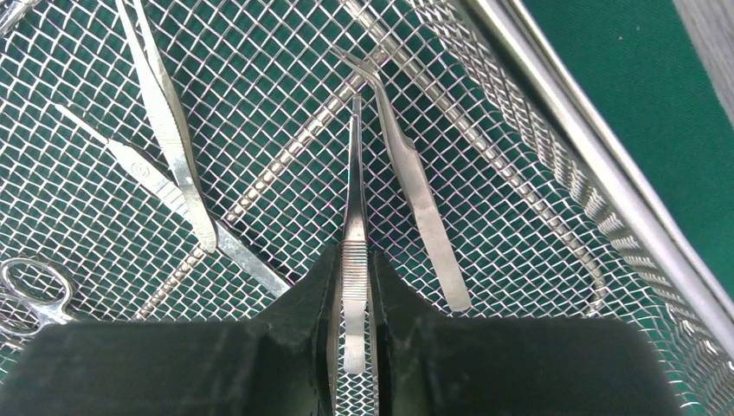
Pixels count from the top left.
- camera range to the spot at pixel (645, 19): 4.3 inches
- the spot at pixel (588, 296) range from camera: 6.4 inches
- depth of the spot at pixel (328, 386): 3.7 inches
- the spot at pixel (354, 299) camera distance: 5.3 inches
